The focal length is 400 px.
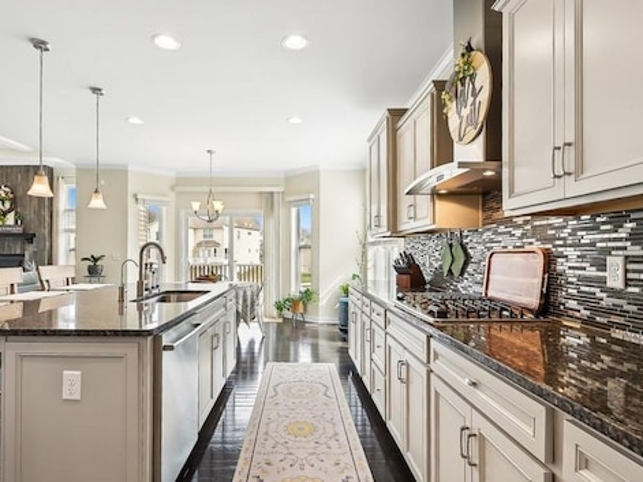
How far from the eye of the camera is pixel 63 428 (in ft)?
5.16

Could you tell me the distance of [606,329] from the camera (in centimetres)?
160

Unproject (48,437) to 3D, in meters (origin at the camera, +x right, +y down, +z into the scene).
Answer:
(-1.14, 0.82, 1.57)

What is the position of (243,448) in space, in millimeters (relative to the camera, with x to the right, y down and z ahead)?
(-491, 1294, 2417)

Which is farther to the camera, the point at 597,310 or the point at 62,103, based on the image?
the point at 62,103

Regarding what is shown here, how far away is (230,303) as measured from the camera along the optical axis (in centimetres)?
360

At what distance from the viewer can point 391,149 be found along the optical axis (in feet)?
11.5

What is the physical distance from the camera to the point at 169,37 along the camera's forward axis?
2.85 meters

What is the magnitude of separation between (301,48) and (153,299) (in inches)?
86.2

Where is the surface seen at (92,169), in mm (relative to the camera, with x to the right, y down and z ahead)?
(-4064, -1250, 6795)

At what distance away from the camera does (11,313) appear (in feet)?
6.38

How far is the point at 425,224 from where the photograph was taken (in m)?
2.84

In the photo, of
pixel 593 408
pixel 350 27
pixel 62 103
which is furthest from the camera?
pixel 62 103

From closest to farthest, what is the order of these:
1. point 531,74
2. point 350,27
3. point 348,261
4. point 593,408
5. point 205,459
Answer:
point 593,408, point 531,74, point 205,459, point 350,27, point 348,261

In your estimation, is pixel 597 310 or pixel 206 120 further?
pixel 206 120

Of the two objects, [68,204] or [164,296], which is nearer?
[164,296]

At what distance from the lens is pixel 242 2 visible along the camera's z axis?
2.49 m

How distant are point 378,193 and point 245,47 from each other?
1788mm

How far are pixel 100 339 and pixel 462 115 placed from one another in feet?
6.73

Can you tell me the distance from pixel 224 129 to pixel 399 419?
3995 mm

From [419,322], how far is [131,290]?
2327 mm

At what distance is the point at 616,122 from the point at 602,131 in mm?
55

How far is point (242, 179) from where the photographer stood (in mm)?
7583
